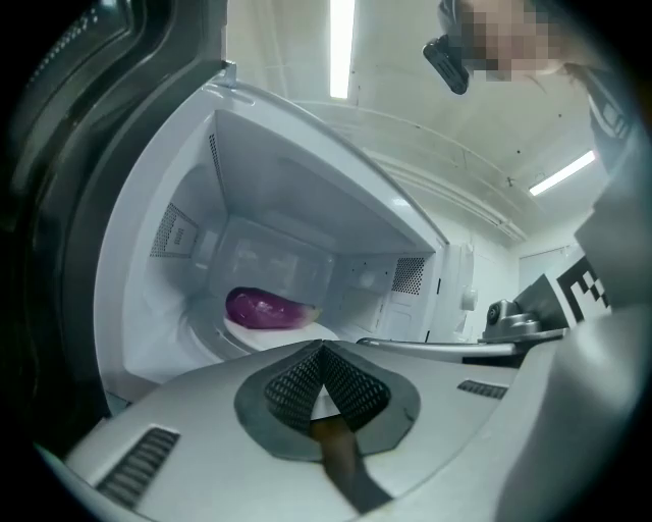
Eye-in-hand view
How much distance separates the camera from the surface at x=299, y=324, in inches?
About 8 inches
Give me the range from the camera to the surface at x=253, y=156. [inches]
About 4 inches
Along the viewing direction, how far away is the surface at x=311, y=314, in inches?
About 9 inches
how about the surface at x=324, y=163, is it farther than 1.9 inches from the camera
Yes
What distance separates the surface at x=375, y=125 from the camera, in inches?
About 76 inches
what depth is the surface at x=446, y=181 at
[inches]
About 73 inches
